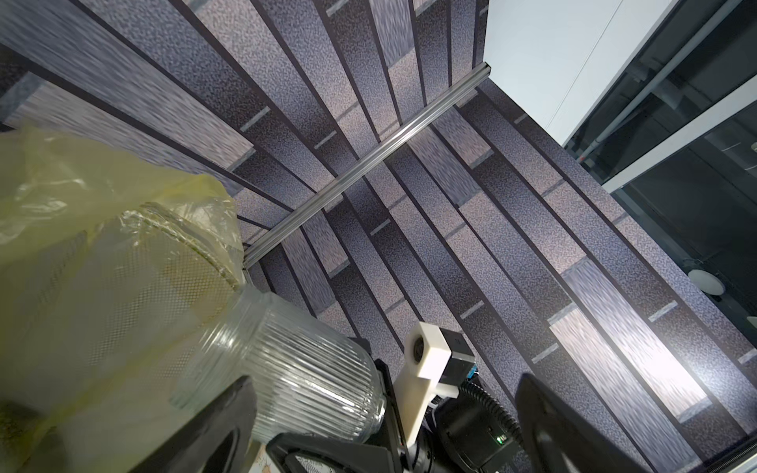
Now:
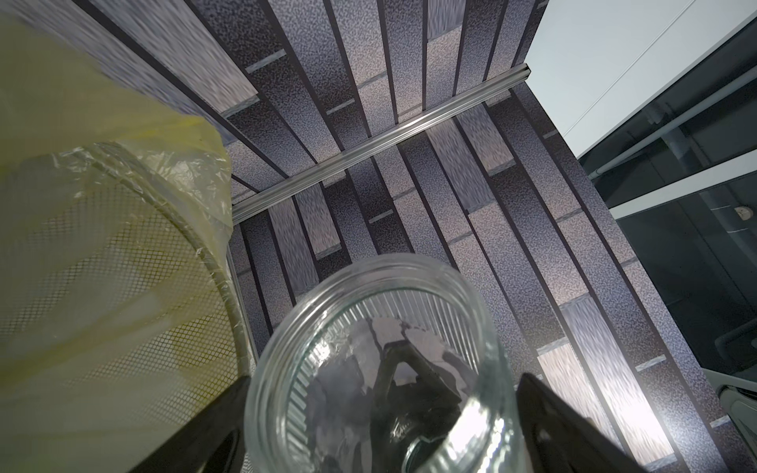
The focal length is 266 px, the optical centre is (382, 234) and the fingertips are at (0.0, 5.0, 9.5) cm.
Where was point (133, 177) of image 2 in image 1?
[169, 225]
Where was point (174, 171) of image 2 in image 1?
[195, 215]
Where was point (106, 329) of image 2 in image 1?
[165, 342]
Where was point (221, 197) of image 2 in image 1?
[231, 229]
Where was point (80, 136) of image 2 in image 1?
[133, 202]
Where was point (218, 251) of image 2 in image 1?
[235, 269]
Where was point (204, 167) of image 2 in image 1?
[215, 209]
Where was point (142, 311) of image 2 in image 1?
[187, 324]
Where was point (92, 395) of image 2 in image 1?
[161, 392]
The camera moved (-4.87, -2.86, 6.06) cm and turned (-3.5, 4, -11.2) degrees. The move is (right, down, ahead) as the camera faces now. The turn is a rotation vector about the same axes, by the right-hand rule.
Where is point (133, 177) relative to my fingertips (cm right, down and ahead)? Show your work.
Same point in image 1: (169, 225)
Lens distortion: small, but non-square pixels can throw off triangulation
Depth by eye ≈ 17.1 cm
Right of the camera ≈ -16.0 cm
Down from the camera ≈ -3.5 cm
Offset = (right, down, depth) - fingertips = (-16.0, -3.5, 17.1) - (0.0, 5.0, 9.5) = (-16.0, -8.5, 7.6) cm
Would the fingertips close on that exact spot? no
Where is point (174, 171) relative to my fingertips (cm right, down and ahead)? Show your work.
Same point in image 1: (195, 215)
Lens distortion: small, but non-square pixels can throw off triangulation
Depth by eye ≈ 18.3 cm
Right of the camera ≈ -14.4 cm
Down from the camera ≈ -4.1 cm
Offset = (right, down, depth) - fingertips = (-14.4, -4.1, 18.3) - (0.0, 5.0, 9.5) = (-14.4, -9.1, 8.8) cm
Would the fingertips close on that exact spot? no
